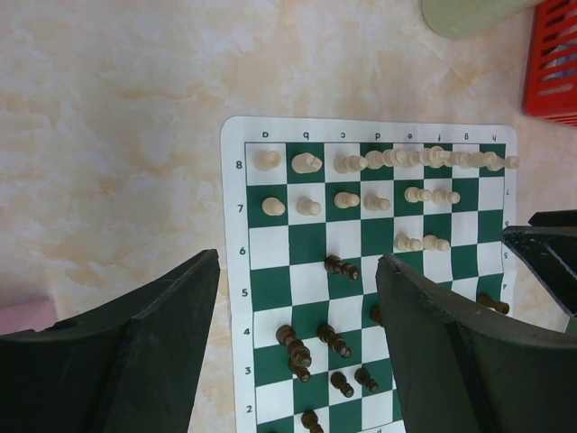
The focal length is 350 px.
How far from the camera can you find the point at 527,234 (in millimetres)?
270

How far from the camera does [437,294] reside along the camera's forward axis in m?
0.097

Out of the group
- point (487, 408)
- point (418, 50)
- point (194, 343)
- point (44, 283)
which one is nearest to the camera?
point (487, 408)

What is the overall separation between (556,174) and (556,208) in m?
0.043

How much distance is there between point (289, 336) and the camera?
31.3 centimetres

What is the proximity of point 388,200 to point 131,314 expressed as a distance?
284 millimetres

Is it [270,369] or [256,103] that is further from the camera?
[270,369]

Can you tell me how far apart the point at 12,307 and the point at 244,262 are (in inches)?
6.84

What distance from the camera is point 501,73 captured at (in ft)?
1.270

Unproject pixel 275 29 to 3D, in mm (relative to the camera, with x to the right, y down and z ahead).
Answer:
(-15, -163, 303)

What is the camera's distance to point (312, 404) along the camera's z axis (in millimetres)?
343

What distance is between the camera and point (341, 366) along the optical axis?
35.0cm

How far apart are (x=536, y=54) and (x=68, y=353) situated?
1.607ft

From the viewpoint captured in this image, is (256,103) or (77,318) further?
(256,103)

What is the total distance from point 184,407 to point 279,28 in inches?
11.70

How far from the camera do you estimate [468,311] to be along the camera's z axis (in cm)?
8.6

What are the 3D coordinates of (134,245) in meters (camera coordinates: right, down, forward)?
(-0.127, 0.023, 0.281)

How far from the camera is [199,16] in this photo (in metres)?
0.282

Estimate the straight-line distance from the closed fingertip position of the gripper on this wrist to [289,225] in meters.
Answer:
0.172

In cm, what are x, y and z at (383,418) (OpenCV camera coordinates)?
(9.6, 21.4, 37.2)

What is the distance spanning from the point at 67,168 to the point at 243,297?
0.567 feet

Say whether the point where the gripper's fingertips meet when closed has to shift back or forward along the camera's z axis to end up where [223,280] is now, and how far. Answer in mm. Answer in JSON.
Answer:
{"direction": "forward", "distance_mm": 156}

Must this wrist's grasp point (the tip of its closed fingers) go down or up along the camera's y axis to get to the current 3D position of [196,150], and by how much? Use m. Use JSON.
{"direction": "up", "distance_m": 0.074}

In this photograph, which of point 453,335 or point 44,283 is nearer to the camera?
point 453,335

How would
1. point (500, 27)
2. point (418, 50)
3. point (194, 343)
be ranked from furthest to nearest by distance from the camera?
point (500, 27)
point (418, 50)
point (194, 343)

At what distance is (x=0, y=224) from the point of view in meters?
0.251

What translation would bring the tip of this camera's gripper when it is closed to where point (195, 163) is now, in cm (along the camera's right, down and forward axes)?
(-8.2, -6.3, 14.1)
